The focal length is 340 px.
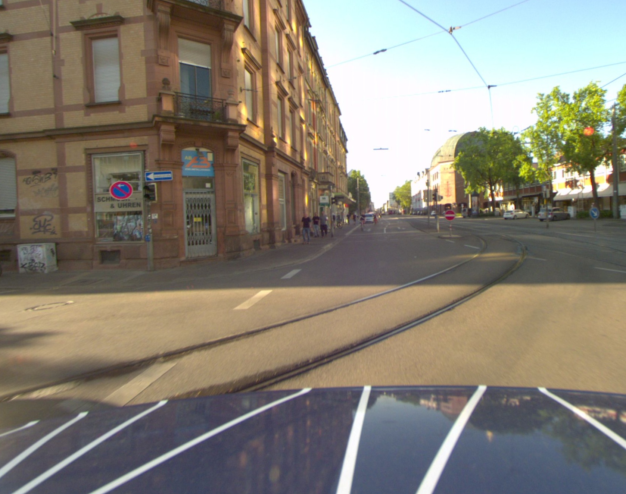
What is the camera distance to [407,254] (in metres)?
13.8

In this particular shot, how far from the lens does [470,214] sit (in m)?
63.8

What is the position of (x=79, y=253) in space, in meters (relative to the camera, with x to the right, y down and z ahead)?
(-7.79, 0.14, 13.20)

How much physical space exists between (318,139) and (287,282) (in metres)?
22.9

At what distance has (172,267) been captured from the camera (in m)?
12.4

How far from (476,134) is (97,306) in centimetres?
6768

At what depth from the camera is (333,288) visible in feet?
26.1

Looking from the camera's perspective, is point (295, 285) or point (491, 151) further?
point (491, 151)

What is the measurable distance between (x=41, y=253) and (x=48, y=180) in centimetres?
256

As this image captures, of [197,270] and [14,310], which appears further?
[197,270]

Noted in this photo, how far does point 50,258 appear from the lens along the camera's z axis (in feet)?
44.1

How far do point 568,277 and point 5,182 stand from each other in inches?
746

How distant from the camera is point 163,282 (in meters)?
11.1

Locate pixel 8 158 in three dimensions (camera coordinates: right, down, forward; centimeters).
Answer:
(-1077, -331, 1403)

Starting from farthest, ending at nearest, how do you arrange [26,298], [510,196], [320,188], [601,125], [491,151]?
[510,196], [491,151], [601,125], [320,188], [26,298]

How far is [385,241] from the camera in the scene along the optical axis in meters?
21.3

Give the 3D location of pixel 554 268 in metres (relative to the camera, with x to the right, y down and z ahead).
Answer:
(6.72, 0.63, 8.54)

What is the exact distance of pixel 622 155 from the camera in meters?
30.7

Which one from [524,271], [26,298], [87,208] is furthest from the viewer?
[87,208]

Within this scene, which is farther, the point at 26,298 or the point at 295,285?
the point at 26,298

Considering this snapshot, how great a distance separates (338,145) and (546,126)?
28.6 metres

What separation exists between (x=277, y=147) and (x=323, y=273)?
9334mm

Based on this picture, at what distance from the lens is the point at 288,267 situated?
1171 centimetres
